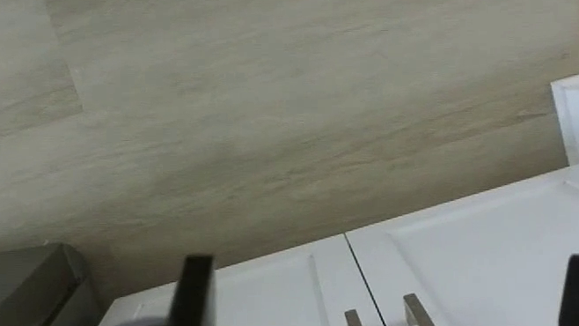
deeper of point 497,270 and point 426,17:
point 426,17
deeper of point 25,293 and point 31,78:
point 31,78
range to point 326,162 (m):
1.140
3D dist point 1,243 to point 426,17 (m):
0.843
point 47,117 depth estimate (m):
1.109
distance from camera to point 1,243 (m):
1.140
